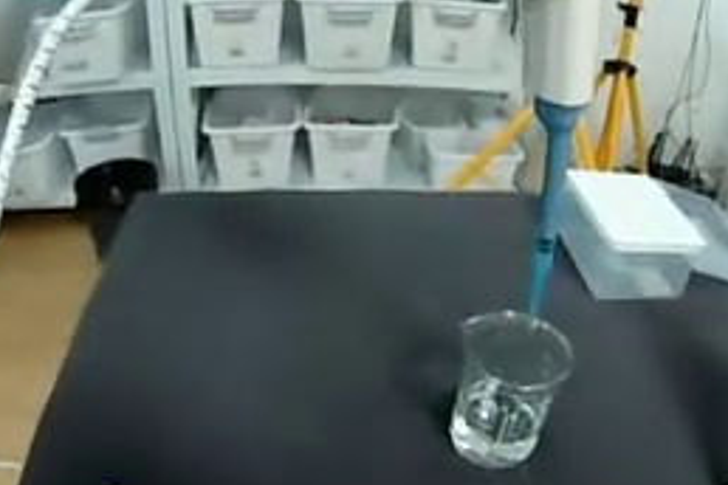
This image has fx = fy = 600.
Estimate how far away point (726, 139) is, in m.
2.306
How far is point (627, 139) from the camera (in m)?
2.284
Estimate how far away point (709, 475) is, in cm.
34.8
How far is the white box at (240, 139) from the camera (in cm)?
190.0
